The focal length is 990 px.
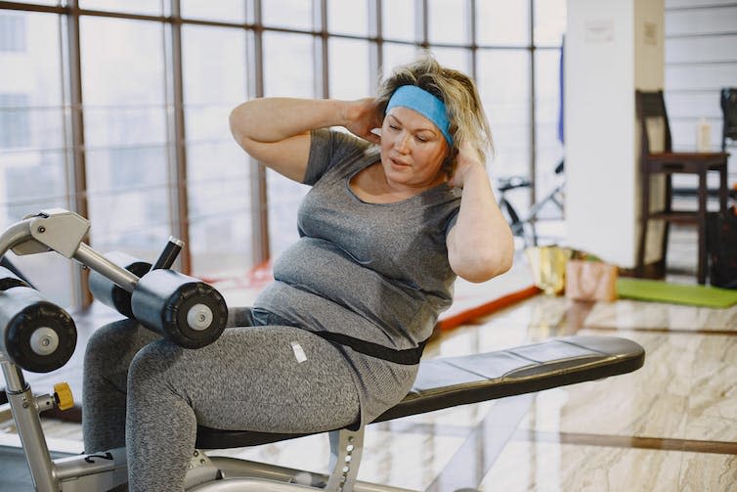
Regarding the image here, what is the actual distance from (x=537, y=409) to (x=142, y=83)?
305cm

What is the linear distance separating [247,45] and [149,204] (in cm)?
111

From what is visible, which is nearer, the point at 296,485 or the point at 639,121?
the point at 296,485

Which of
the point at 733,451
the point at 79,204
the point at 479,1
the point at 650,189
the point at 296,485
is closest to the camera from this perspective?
the point at 296,485

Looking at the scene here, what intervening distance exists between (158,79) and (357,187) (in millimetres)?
3493

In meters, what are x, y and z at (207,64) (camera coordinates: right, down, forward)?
(-0.91, -1.03, 5.57)

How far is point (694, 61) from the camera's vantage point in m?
7.82

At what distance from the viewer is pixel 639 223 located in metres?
5.62

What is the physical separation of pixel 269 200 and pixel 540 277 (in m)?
1.76

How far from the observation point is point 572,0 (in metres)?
5.59

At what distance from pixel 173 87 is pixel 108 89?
0.36m

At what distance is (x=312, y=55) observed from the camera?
618 cm

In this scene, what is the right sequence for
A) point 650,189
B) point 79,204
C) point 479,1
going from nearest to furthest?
1. point 79,204
2. point 650,189
3. point 479,1

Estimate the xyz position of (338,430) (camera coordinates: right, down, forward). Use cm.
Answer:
(-6, 36, 195)

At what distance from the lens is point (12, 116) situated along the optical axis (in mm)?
4555

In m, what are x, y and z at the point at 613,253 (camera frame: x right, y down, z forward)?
(1.39, 0.04, 5.61)

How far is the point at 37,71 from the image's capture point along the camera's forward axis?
466 centimetres

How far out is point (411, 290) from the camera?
1.96 metres

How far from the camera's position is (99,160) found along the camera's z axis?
501 centimetres

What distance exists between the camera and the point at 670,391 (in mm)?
3303

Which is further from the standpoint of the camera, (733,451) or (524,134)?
(524,134)

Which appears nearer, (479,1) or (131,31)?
(131,31)

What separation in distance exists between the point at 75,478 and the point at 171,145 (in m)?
3.63
